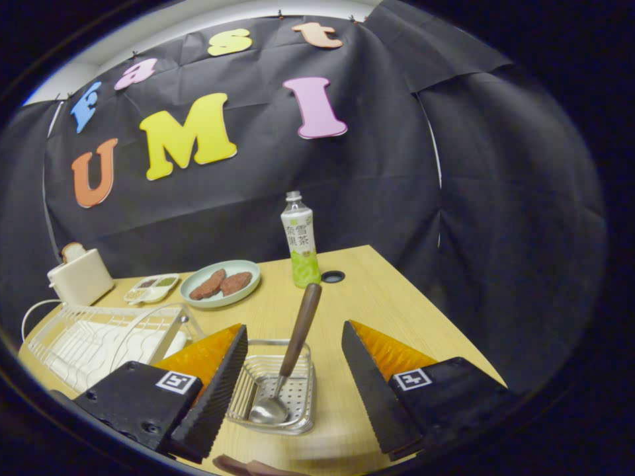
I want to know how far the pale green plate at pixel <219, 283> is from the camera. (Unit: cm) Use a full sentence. The estimated depth of the pale green plate at pixel <219, 283> from the camera is 42.1 cm.
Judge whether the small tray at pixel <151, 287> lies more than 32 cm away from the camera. Yes
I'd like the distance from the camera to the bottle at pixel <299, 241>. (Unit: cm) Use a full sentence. From where the picture was taken, the bottle at pixel <299, 241> is about 37.1 cm away.
